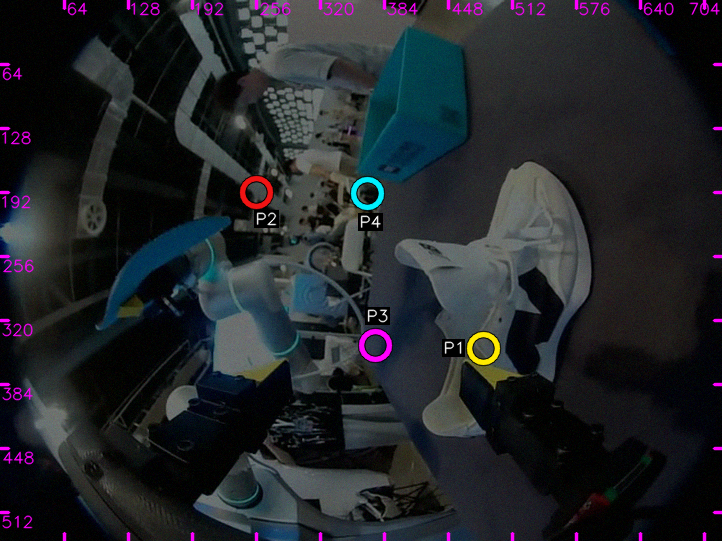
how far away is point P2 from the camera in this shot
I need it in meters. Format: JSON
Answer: {"answer_m": 6.64}
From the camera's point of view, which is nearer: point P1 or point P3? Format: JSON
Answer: {"answer": "point P1"}
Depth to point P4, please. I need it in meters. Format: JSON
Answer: {"answer_m": 2.39}
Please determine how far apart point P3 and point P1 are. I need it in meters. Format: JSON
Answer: {"answer_m": 0.70}
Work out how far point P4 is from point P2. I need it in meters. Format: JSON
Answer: {"answer_m": 5.99}
